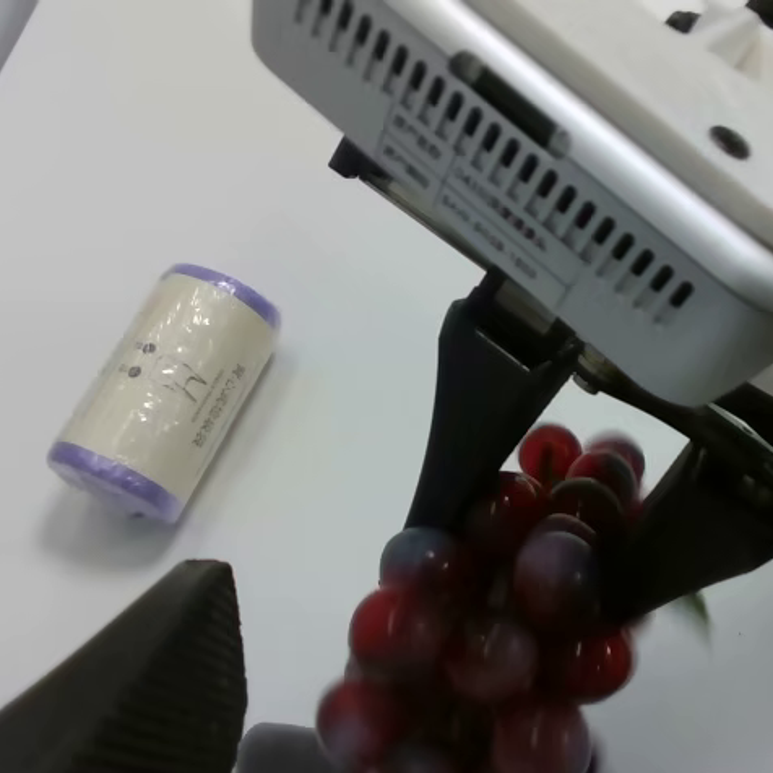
How wide is the cream roll at pixel <164, 390> where the fingers would close on it? Answer: approx. 6.4 centimetres
The cream roll at pixel <164, 390>, length end to end? Answer: approx. 11.7 centimetres
